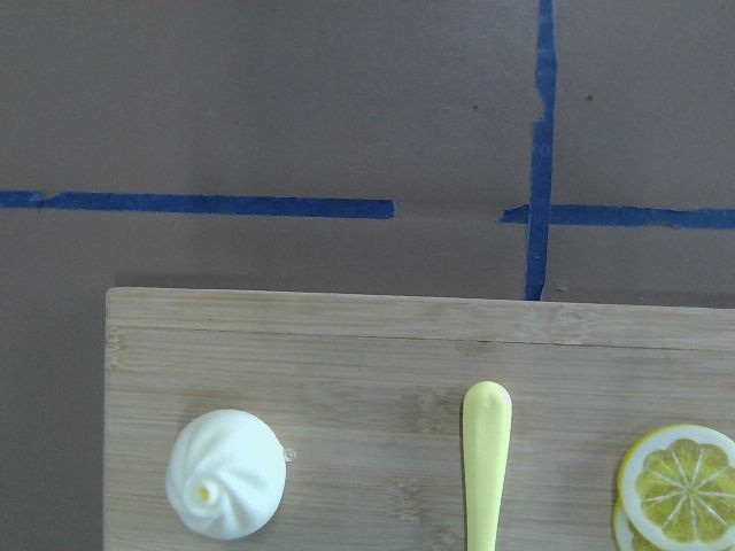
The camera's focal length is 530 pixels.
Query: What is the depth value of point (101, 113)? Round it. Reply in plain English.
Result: Around 29 centimetres.
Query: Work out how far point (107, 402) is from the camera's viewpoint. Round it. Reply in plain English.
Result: About 28 centimetres from the camera.
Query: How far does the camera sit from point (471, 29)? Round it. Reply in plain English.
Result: Estimated at 26 centimetres.
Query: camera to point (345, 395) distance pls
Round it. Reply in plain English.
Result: Its depth is about 26 centimetres.
